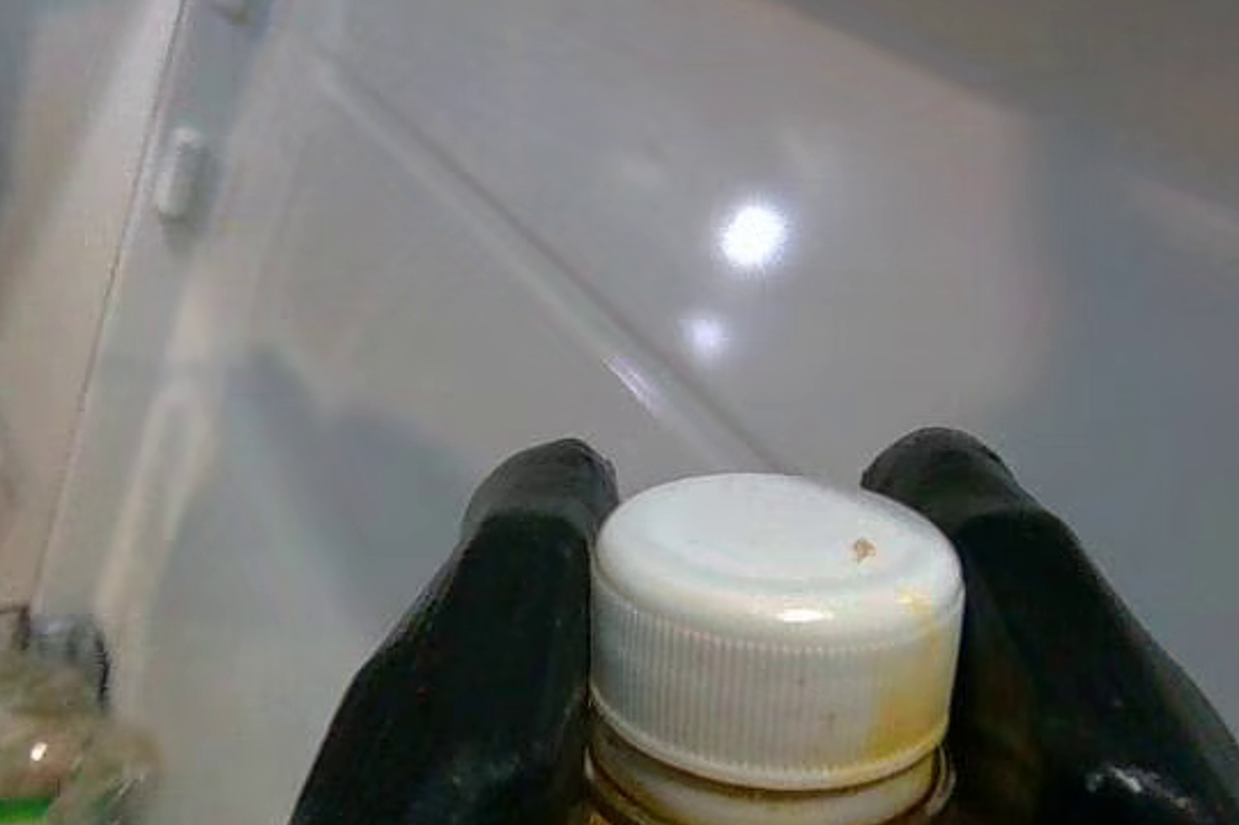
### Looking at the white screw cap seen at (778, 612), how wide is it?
25 millimetres.

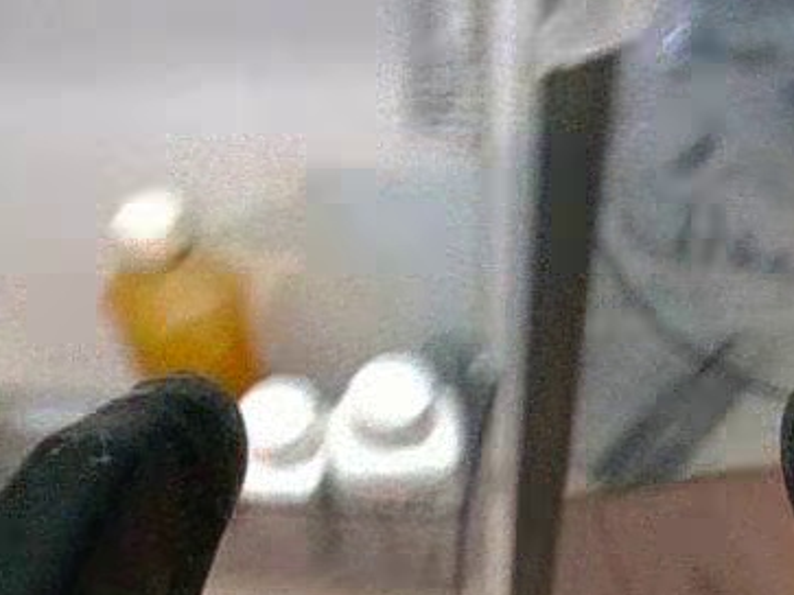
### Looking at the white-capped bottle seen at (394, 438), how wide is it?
64 millimetres.

